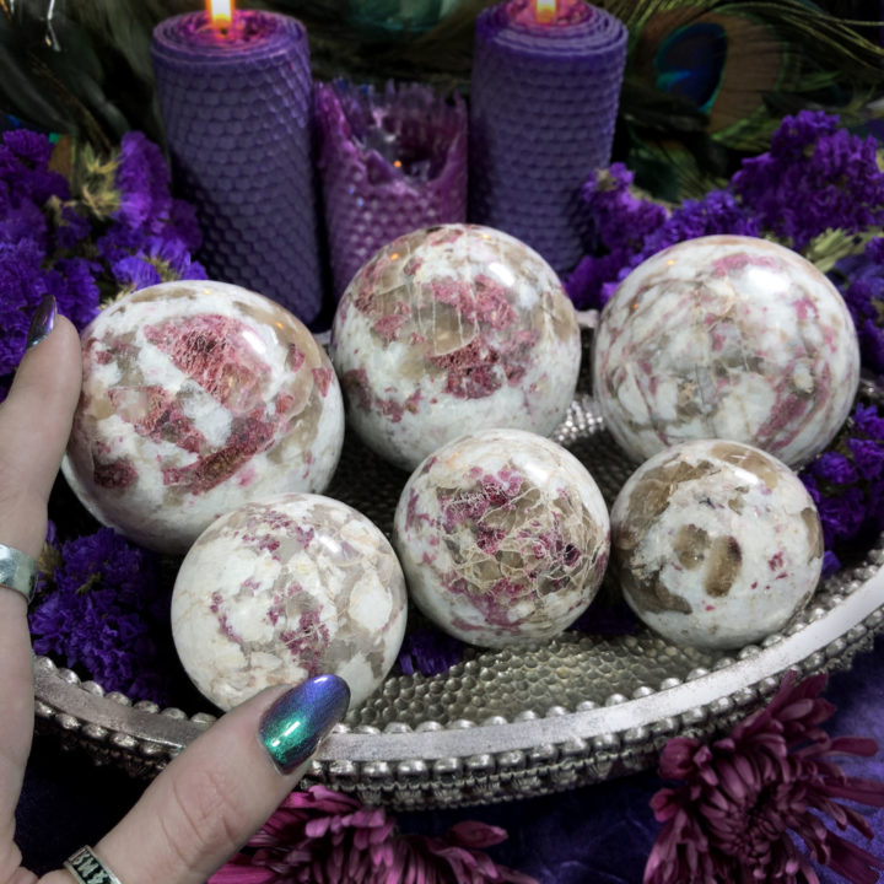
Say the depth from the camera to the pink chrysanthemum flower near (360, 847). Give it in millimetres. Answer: It's 293 mm away.
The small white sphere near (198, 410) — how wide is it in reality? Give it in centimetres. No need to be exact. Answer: 6 cm or so.
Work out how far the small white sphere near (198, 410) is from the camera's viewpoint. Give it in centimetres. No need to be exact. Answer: Maybe 32 cm.
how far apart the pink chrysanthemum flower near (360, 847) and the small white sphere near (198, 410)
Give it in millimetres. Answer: The distance is about 101 mm.
